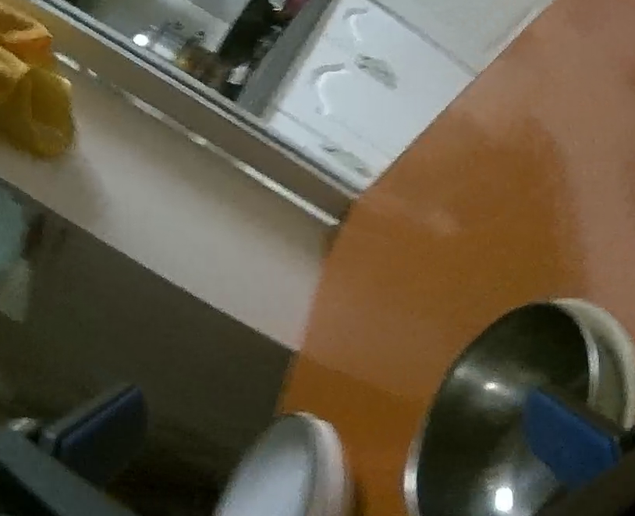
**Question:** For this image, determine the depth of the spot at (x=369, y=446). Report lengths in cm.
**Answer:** The depth is 36.1 centimetres.

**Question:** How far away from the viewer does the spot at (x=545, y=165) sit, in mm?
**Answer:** About 347 millimetres from the camera.

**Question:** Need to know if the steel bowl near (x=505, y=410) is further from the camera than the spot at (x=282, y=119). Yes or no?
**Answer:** no

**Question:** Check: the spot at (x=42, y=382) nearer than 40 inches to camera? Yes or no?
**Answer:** yes

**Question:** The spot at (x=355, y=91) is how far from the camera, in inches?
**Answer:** The camera is 52.1 inches from the spot at (x=355, y=91).

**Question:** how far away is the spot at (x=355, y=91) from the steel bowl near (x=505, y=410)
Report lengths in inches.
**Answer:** I get 46.8 inches.

